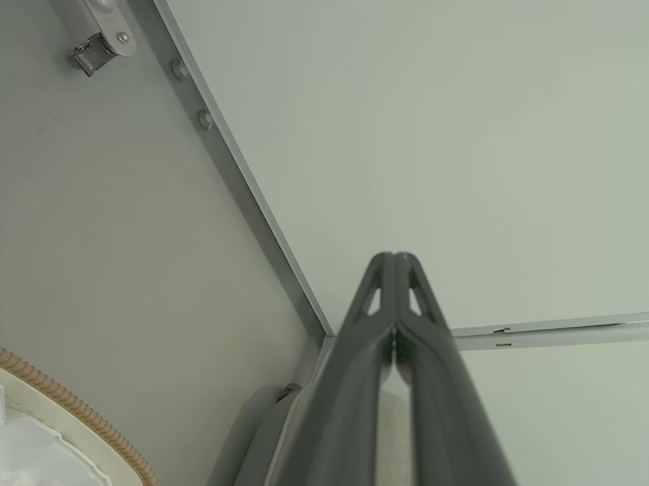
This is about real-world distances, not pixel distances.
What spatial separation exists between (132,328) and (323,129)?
1.371 feet

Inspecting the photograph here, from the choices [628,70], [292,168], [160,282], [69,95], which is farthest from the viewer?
[292,168]

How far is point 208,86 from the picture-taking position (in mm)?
687

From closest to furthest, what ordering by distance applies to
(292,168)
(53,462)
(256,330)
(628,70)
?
(53,462) < (628,70) < (292,168) < (256,330)

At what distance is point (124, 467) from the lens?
0.41 meters

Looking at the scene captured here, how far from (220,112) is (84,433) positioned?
20.33 inches

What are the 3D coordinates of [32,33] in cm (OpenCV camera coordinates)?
(-35.8, -25.9, 52.2)

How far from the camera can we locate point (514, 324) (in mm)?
814

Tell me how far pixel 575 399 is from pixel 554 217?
1.864 feet

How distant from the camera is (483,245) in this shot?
71.7 cm

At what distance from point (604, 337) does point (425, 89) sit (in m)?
0.66

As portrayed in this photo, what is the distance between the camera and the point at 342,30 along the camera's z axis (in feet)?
1.87

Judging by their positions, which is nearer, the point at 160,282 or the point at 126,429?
the point at 126,429

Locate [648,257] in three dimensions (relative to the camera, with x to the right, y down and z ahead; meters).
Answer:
(0.586, 0.026, 0.632)

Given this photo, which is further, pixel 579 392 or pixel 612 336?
pixel 579 392

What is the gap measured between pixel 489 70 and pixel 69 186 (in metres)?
0.58

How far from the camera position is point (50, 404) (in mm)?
360

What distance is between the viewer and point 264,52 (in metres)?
0.62

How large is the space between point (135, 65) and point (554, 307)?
2.896 feet

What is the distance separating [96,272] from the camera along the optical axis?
1.845 ft

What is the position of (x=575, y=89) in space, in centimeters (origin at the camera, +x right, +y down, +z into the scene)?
(35.8, -22.2, 51.6)

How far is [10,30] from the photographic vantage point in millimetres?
499

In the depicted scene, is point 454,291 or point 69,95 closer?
point 69,95
